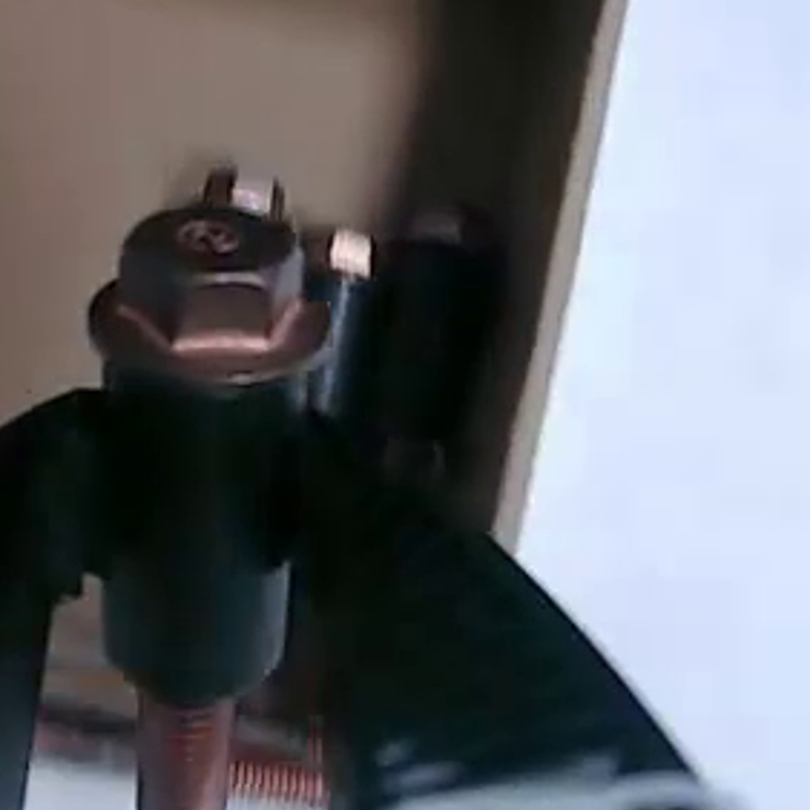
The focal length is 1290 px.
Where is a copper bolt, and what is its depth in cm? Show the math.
Position in the image: (188, 745)
Endpoints: (140, 786), (226, 794)
Size in pixels = √((226 − 140)² + (794 − 786)²) = 86 px
True size ≈ 1.0 cm
Distance = focal length × true size ÷ size in pixels = 1290 × 1.0 ÷ 86 = 15.0 cm
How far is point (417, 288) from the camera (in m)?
0.25
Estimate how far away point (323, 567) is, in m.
0.12
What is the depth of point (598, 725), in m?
0.09
